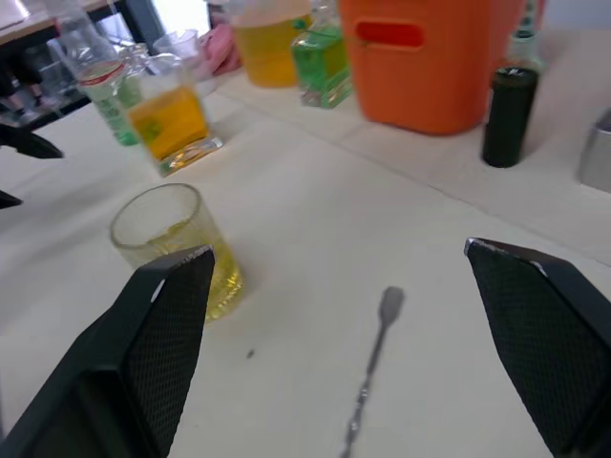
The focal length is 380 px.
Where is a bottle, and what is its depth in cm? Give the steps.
Pixel: (319, 50)
Endpoints: (313, 22), (329, 107)
Size in the image = √((329 - 313)² + (107 - 22)²) = 86 px
Actual size ≈ 10.9 cm
Distance = focal length · actual size / size in the image = 380 · 10.9 / 86 = 48.2 cm
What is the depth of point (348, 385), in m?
0.243
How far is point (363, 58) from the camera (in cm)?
40.6
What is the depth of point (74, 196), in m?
0.493
